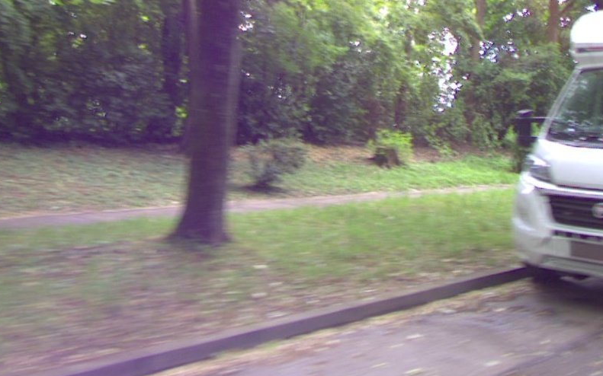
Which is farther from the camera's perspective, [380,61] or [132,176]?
[380,61]

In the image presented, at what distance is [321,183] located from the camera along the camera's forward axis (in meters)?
17.4

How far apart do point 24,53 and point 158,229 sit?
32.7ft

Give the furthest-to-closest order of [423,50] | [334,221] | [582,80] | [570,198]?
[423,50] → [334,221] → [582,80] → [570,198]

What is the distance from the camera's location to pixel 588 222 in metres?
6.66

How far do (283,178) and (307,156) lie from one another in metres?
4.15

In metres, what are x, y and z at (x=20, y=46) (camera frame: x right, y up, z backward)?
(-6.56, 3.15, -16.76)

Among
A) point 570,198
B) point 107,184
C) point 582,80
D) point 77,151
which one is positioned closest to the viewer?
point 570,198

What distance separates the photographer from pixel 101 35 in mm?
18346

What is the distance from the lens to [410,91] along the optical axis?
26.2 m

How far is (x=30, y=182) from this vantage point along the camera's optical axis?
1337 centimetres

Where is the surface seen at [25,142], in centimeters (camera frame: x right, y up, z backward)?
(-628, 95, -1652)

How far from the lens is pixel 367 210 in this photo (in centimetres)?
1124

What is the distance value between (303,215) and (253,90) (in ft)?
33.4

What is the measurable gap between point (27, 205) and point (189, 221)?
582 cm

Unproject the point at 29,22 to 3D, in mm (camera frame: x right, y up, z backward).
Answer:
(-6363, 3699, -16809)

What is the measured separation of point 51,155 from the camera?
15.7m

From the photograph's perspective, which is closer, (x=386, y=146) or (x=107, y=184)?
(x=107, y=184)

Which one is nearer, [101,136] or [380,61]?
[101,136]

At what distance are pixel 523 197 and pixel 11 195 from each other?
8668mm

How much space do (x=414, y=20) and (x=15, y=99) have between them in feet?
39.1

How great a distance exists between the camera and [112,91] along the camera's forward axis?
17.5 metres

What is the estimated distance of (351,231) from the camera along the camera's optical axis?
347 inches
